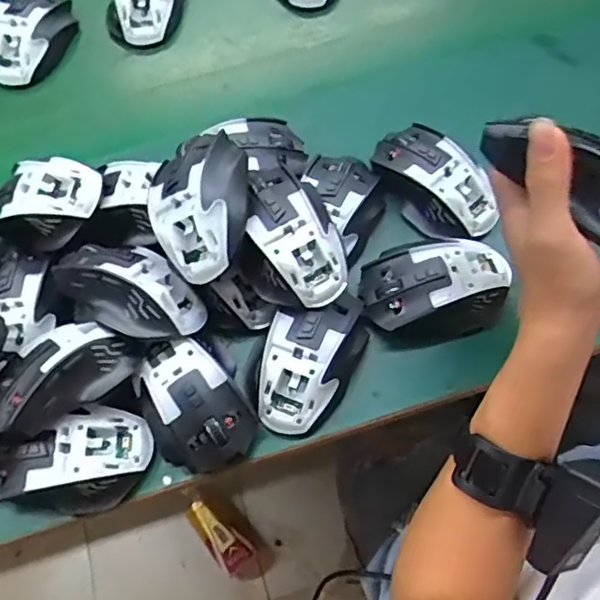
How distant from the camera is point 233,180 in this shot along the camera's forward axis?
43.3 centimetres

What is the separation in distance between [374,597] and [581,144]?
47.6cm

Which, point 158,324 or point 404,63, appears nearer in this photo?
point 158,324

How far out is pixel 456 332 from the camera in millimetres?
460

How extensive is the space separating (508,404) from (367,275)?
15.8 centimetres

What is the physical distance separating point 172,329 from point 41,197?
0.145m

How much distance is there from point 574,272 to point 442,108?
1.478 feet

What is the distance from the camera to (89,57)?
61.6 cm

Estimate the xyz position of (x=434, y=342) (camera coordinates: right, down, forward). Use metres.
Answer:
(0.105, 0.033, 0.462)

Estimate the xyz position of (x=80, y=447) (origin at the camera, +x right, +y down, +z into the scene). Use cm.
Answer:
(-14.9, 10.0, 40.5)

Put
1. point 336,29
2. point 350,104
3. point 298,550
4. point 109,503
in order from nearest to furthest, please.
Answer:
point 109,503 < point 336,29 < point 350,104 < point 298,550

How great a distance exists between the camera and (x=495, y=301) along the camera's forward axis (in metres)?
0.453

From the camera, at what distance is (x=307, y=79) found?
2.202 ft

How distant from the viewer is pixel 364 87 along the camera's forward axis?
2.251 ft

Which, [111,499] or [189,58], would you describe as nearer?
[111,499]

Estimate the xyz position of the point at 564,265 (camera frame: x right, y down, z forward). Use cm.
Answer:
(14.3, -1.9, 32.2)

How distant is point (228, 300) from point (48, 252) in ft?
0.496

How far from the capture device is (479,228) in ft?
1.617

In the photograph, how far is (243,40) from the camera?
62.2 cm

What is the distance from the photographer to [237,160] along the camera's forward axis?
1.423 ft

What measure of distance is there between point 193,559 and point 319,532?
24.3cm

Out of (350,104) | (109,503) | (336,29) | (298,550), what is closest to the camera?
(109,503)

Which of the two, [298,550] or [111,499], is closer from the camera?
[111,499]
